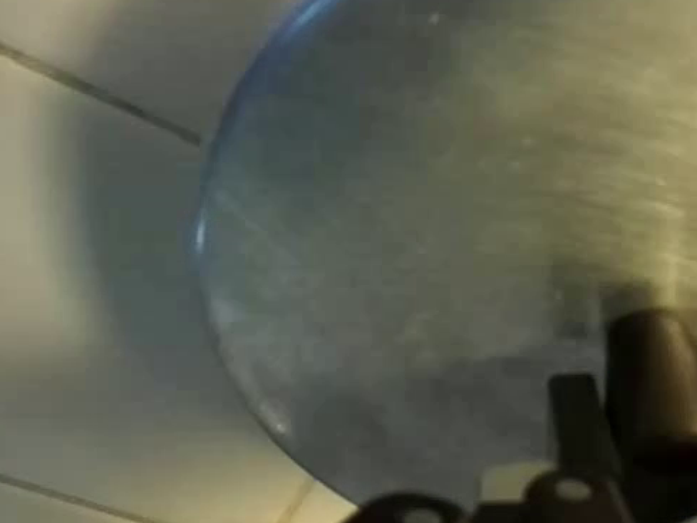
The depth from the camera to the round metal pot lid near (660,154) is 151 millimeters.
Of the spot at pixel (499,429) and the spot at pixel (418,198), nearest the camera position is the spot at pixel (418,198).
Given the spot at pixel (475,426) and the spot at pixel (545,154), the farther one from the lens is the spot at pixel (475,426).
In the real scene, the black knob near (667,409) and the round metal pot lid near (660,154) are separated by 38 millimeters, point to point.
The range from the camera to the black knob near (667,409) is 147 millimeters.
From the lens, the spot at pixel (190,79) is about 222 millimeters away.
